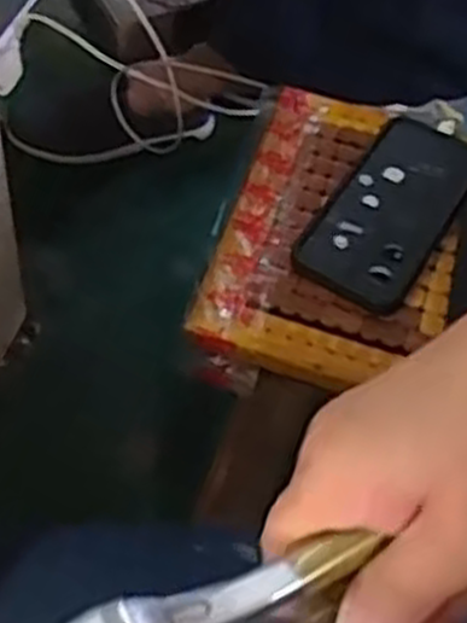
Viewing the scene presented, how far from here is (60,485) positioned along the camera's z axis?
3.677ft

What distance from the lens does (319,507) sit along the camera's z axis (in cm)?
32.2

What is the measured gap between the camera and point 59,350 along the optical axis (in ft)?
3.733

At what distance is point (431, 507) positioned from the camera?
1.011 feet

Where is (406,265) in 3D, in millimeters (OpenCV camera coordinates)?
(118, -33, 680)

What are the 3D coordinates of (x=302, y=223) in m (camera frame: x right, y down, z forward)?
(0.049, -0.064, 0.701)

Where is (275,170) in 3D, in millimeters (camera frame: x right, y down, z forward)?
(31, -106, 727)

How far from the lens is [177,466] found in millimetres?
1147

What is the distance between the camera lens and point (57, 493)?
3.664 ft

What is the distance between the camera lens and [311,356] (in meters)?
0.648

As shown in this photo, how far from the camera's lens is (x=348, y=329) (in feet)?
2.151

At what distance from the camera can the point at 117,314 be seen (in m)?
1.150

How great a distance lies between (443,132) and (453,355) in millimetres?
465

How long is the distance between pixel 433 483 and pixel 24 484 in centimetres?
87.1

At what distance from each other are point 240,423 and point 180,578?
0.994 ft

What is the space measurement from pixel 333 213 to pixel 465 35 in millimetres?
370
